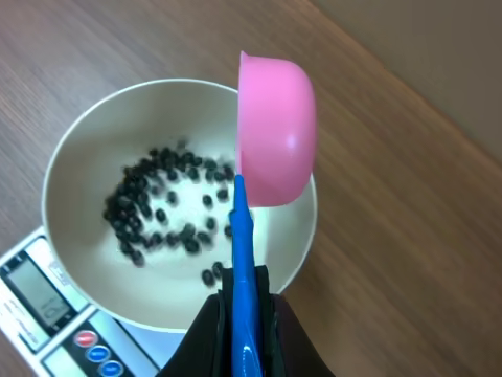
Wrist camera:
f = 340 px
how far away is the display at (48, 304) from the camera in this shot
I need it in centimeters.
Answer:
roughly 25 cm
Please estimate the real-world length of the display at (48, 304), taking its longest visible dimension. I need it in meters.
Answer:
roughly 0.05 m
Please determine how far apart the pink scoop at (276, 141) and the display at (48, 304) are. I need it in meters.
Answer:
roughly 0.22 m
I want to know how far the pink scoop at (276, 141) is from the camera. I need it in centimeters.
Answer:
roughly 13 cm
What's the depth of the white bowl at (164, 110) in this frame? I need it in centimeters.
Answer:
roughly 26 cm
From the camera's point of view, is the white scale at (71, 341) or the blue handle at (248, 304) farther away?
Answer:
the white scale
